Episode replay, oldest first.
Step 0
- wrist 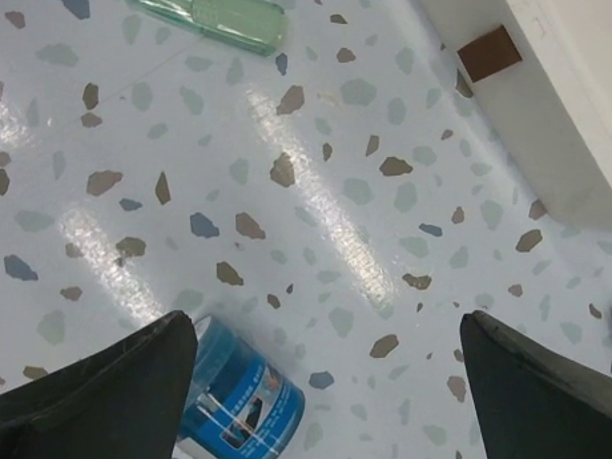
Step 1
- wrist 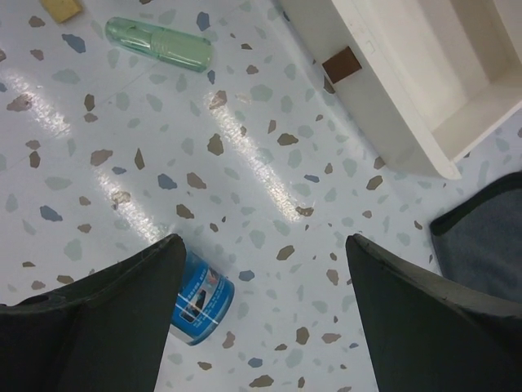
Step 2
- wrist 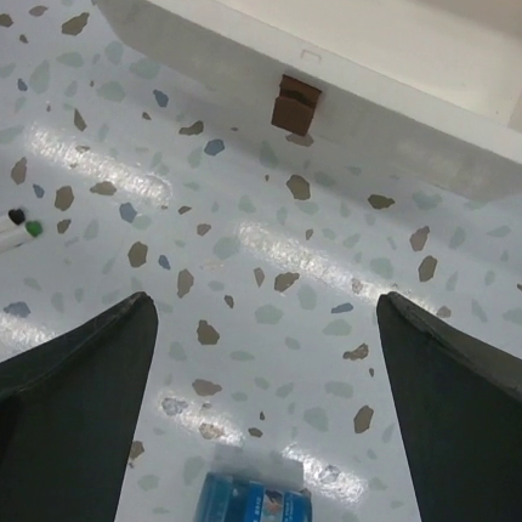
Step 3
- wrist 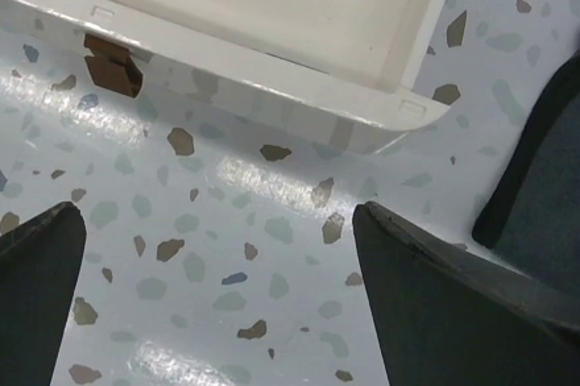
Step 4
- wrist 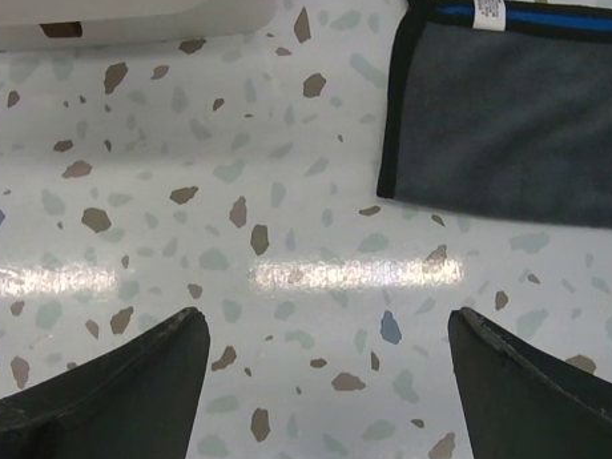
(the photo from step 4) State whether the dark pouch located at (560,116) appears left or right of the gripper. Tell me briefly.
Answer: The answer is right.
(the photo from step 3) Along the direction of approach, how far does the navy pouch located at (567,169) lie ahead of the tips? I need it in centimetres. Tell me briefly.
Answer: Roughly 11.0 cm.
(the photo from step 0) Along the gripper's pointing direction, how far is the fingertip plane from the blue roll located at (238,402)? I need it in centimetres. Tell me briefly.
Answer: About 2.9 cm along the axis.
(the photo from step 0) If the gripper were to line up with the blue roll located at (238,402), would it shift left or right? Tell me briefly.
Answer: Hmm, left.
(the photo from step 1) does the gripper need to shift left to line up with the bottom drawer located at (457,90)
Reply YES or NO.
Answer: NO
